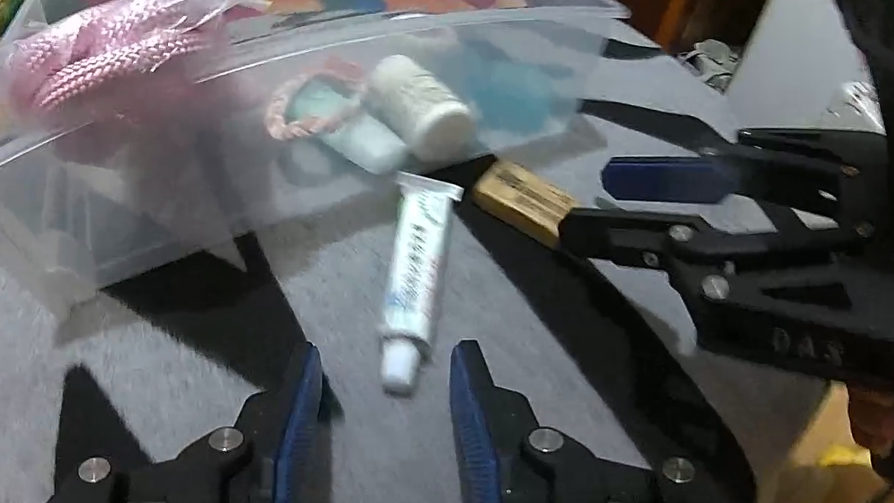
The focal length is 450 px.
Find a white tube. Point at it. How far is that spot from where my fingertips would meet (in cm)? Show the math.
Where the fingertips would meet: at (387, 359), depth ≈ 13.1 cm
White tube: at (415, 273), depth ≈ 14.3 cm
Forward = object depth − fingertip depth = 14.3 − 13.1 = 1.2 cm
Right of the fingertips ≈ 0.9 cm
Down from the fingertips ≈ -2.5 cm
Total distance = √(forward² + right² + down²) = √(1.2² + 0.9² + (-2.5)²) = 2.9 cm
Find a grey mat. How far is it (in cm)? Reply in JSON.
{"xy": [154, 354], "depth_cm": 13.2}
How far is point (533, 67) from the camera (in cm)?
16.5
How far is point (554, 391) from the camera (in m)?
0.13
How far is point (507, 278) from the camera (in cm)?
15.8
